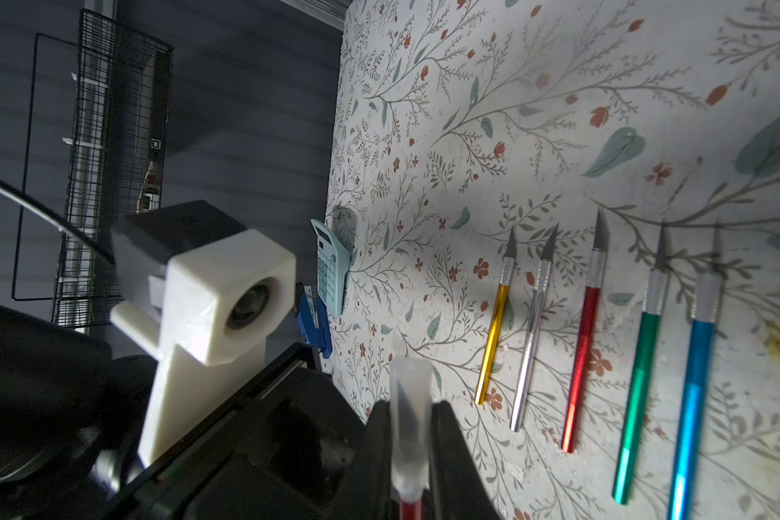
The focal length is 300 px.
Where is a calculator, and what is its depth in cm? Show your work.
Location: (332, 256)
Edges: (329, 229), (337, 316)
Span in pixels = sqrt((337 - 329)**2 + (316 - 229)**2) = 87 px
Actual span ~ 13.5 cm
Distance = focal length * actual span / span in pixels = 300 * 13.5 / 87 = 46.6 cm
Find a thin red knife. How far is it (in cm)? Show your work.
Location: (601, 239)
Edges: (565, 451), (604, 222)
Span in pixels = sqrt((604 - 565)**2 + (451 - 222)**2) = 232 px
Actual span ~ 12.9 cm
Distance = focal length * actual span / span in pixels = 300 * 12.9 / 232 = 16.7 cm
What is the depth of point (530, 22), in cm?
23.0
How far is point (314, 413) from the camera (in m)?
0.129
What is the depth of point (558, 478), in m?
0.187
